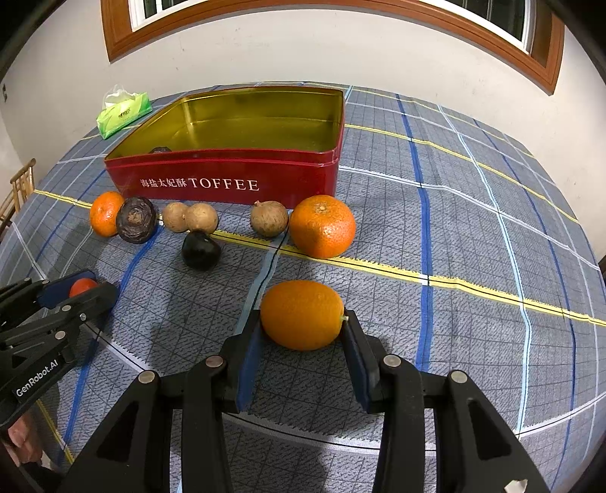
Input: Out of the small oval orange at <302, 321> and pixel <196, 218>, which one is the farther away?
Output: Pixel <196, 218>
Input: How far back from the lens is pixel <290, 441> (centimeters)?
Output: About 9.0cm
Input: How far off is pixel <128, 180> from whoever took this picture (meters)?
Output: About 0.172m
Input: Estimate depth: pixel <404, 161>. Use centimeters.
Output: About 22.2cm
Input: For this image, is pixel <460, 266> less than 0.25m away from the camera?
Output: Yes
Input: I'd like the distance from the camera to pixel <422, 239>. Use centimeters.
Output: About 16.1cm
